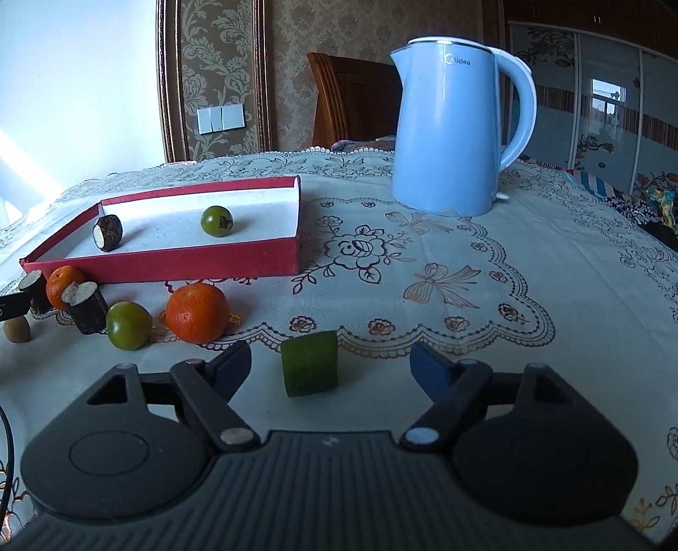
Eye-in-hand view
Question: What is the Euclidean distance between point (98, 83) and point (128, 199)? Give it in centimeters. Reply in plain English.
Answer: My estimate is 72 cm.

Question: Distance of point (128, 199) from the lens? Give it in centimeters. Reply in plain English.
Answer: Estimated at 39 cm.

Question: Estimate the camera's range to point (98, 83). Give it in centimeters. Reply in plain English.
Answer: Somewhere near 68 cm.

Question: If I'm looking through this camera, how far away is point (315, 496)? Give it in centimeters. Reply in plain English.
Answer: Approximately 4 cm.

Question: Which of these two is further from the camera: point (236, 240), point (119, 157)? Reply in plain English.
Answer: I think point (119, 157).

